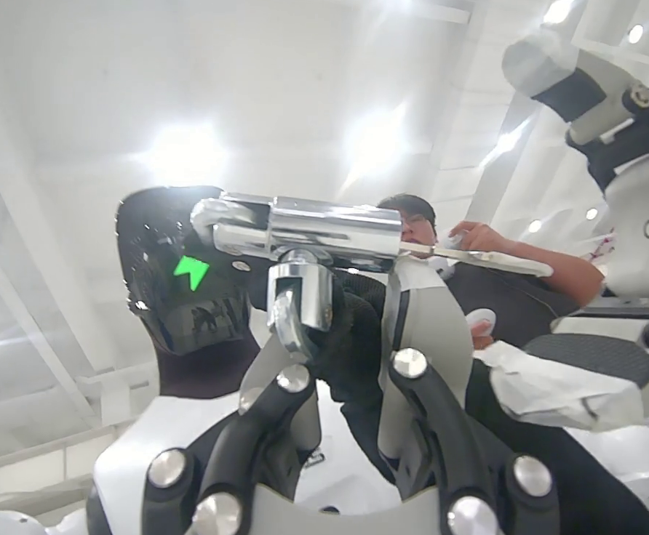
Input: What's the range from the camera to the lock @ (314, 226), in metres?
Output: ~0.090m
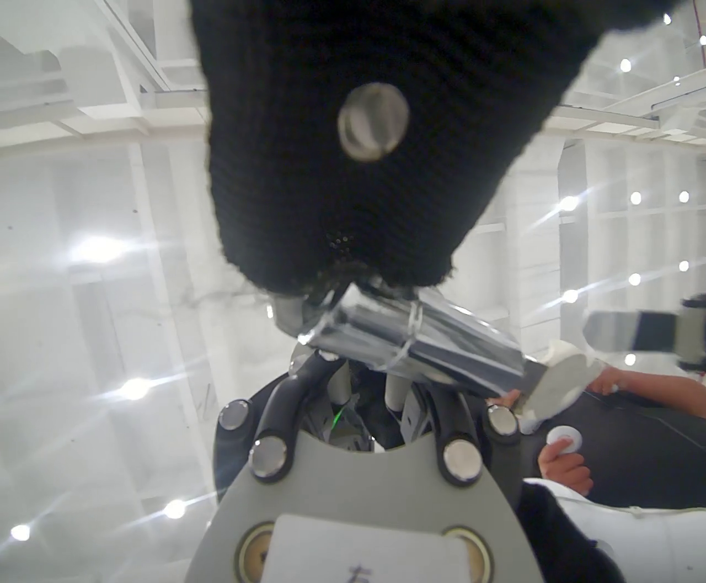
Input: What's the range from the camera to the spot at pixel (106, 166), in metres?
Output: ~3.279m
